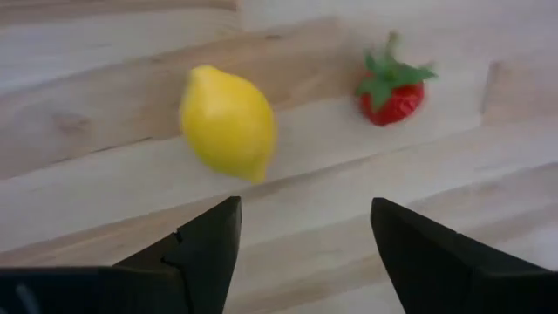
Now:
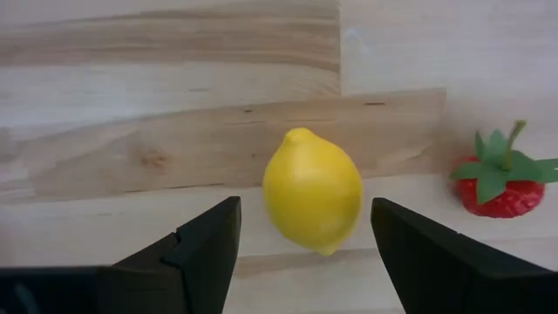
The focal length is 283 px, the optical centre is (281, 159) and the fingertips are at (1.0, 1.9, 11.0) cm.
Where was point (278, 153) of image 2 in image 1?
[187, 94]
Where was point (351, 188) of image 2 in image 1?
[262, 116]
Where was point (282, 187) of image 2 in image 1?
[197, 125]
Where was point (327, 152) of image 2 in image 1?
[232, 84]
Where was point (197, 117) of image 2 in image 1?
[106, 74]
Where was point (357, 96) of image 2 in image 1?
[259, 31]
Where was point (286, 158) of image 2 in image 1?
[196, 98]
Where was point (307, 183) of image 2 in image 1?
[220, 116]
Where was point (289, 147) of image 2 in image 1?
[196, 86]
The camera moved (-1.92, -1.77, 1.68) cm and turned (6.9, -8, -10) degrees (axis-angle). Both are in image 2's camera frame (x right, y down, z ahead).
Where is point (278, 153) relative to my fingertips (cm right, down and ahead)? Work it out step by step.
Match in image 1: (187, 94)
Lens distortion: small
Corrected for the turn = (187, 94) rotated by (-6.9, 8, 10) degrees = (240, 119)
Parallax in x = 240 − 278 = -38 px
Pixels from centre = 240 − 281 = -41 px
Depth = (focal length × move right − pixels from centre × move ahead) / parallax = (283 × (-1.92) − (-41) × 1.68) / (-38) = (-543.36 − (-68.88)) / (-38) = -474.48 / (-38) = 12.5 cm
Right of the camera = (x − centre x) × depth / focal length = (278 − 281) × 12.5 / 283 = -0.1 cm
Down from the camera = (y − centre y) × depth / focal length = (153 − 159) × 12.5 / 283 = -0.3 cm
From the fingertips = (right, down, depth) − fingertips = (-0.1, -0.3, 12.5) − (1.0, 1.9, 11.0) = (-1.1, -2.2, 1.5) cm
If I closed now, would that point be between the fingertips? no
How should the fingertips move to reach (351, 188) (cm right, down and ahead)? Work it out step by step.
Match in image 1: (262, 116)
Lens distortion: small
Corrected for the turn = (262, 116) rotated by (-6.9, 8, 10) degrees = (306, 151)
Parallax in x = 306 − 351 = -45 px
Pixels from centre = 306 − 281 = 25 px
Depth = (focal length × move right − pixels from centre × move ahead) / parallax = (283 × (-1.92) − 25 × 1.68) / (-45) = (-543.36 − 42) / (-45) = -585.36 / (-45) = 13.0 cm
Right of the camera = (x − centre x) × depth / focal length = (351 − 281) × 13.0 / 283 = 3.2 cm
Down from the camera = (y − centre y) × depth / focal length = (188 − 159) × 13.0 / 283 = 1.3 cm
From the fingertips = (right, down, depth) − fingertips = (3.2, 1.3, 13.0) − (1.0, 1.9, 11.0) = (2.2, -0.6, 2.0) cm
If I closed now, would that point be between the fingertips? no
